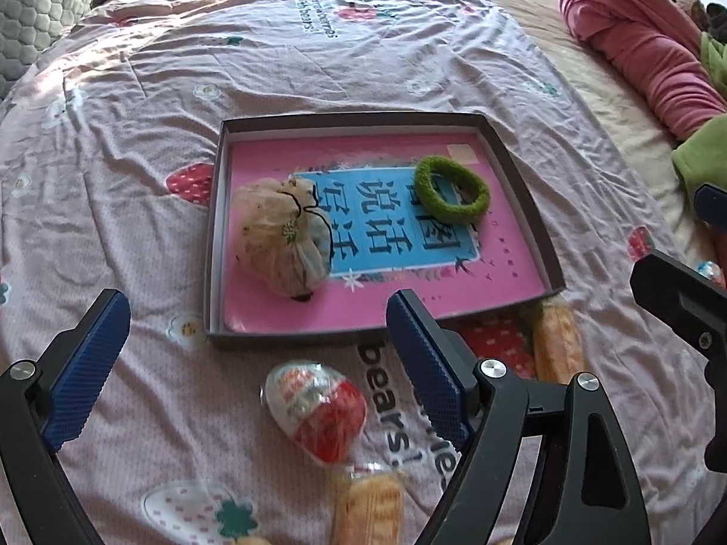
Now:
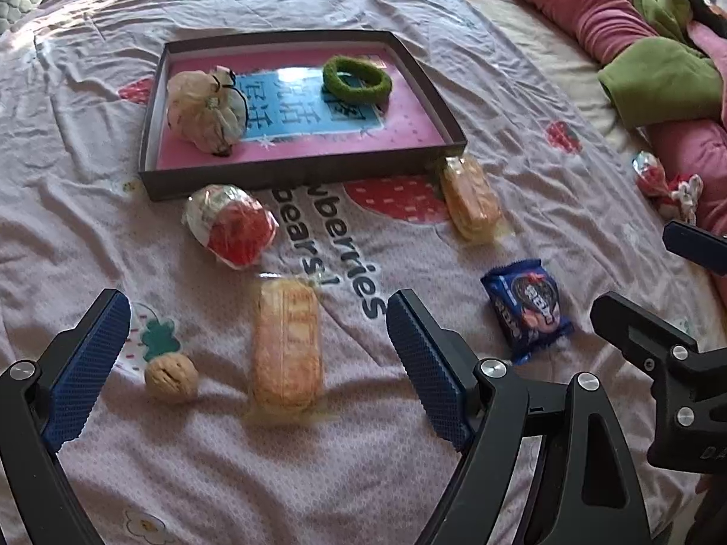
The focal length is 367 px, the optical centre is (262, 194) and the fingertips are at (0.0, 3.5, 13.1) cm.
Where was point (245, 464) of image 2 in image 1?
out of view
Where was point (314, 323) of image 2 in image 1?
[398, 519]
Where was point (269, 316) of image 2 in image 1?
[356, 517]
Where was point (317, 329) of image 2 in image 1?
[400, 524]
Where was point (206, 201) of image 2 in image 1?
[294, 396]
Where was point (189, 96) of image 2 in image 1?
[264, 225]
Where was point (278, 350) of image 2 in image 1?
out of view
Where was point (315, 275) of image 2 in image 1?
[399, 453]
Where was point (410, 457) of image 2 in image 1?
out of view
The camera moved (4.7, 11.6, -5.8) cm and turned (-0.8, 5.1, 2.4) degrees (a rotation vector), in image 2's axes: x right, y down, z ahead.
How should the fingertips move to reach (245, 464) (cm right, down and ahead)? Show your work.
Same point in image 1: out of view, so can't triangulate
Depth by eye ≈ 17.2 cm
Right of the camera ≈ -1.0 cm
Down from the camera ≈ 15.8 cm
Offset = (right, down, depth) - fingertips = (-1.0, 15.8, 17.2) - (0.0, 3.5, 13.1) = (-1.0, 12.3, 4.1) cm
Would the fingertips close on that exact spot? no
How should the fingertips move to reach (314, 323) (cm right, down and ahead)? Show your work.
Same point in image 1: (398, 519)
Lens distortion: too large to triangulate
Depth by eye ≈ 21.4 cm
Right of the camera ≈ 3.2 cm
Down from the camera ≈ 7.9 cm
Offset = (right, down, depth) - fingertips = (3.2, 7.9, 21.4) - (0.0, 3.5, 13.1) = (3.2, 4.4, 8.3) cm
Would the fingertips close on that exact spot? no
